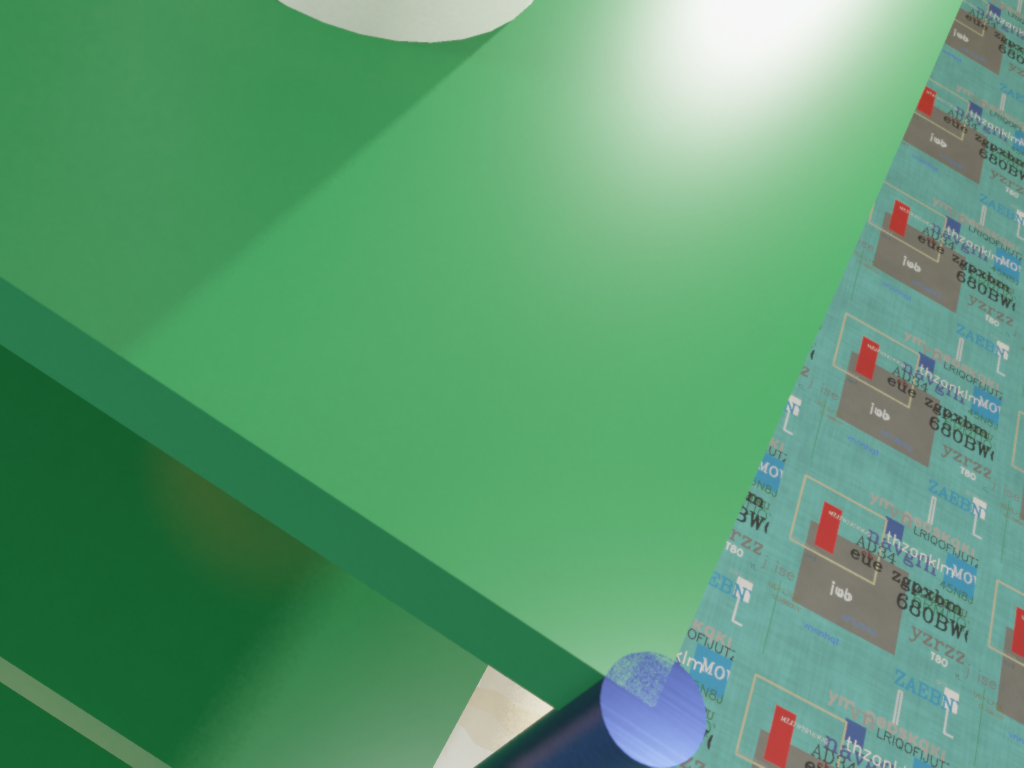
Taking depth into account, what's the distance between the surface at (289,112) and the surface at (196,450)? approximately 5.4 cm
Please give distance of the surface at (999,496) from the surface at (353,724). approximately 170.9 cm
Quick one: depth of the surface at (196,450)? approximately 17.4 cm
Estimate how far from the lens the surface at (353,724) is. approximately 29.5 cm
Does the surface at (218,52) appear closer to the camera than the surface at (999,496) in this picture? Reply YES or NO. YES
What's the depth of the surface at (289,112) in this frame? approximately 19.5 cm
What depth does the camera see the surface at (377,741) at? approximately 29.5 cm
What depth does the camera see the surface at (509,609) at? approximately 16.8 cm
